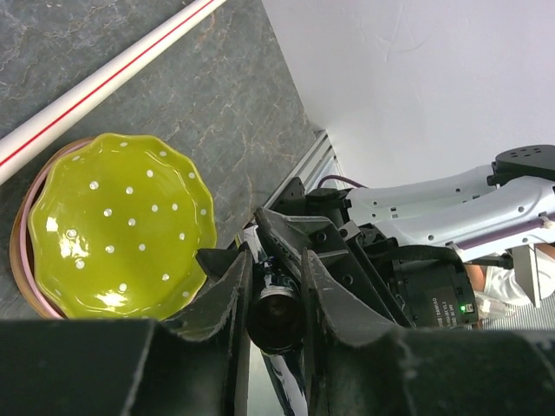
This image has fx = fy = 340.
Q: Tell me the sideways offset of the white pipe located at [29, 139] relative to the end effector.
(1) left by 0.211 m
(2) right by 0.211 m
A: 1
